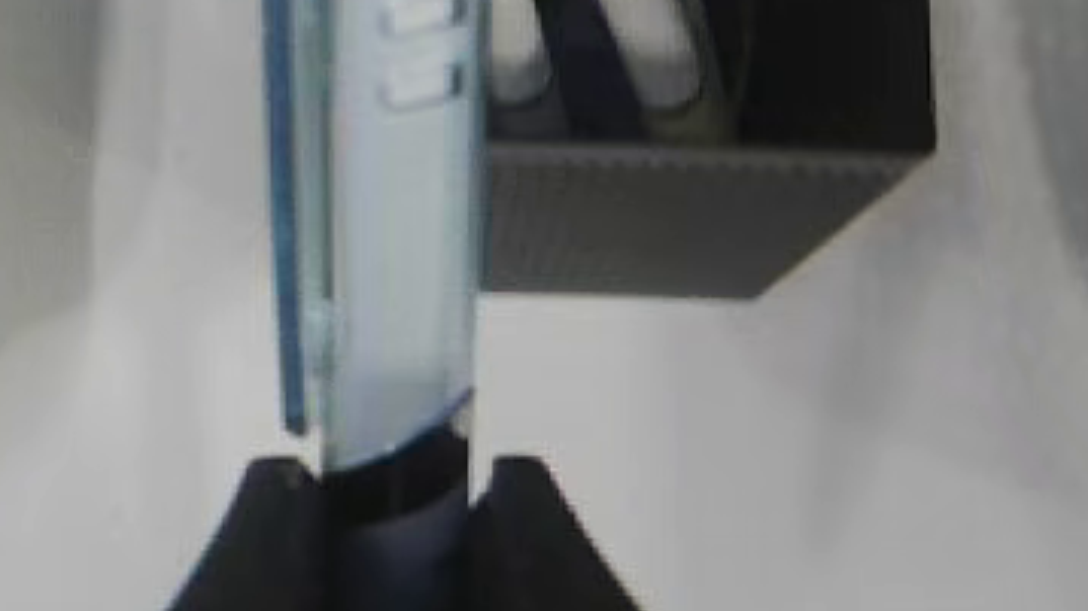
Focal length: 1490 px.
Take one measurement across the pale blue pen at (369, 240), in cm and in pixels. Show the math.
True size ≈ 1.5 cm
Endpoints: (276, 236), (479, 245)
Size in pixels = sqrt((479 - 276)^2 + (245 - 236)^2) = 203 px
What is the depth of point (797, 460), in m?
0.279
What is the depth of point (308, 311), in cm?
10.8
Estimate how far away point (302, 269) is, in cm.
10.7
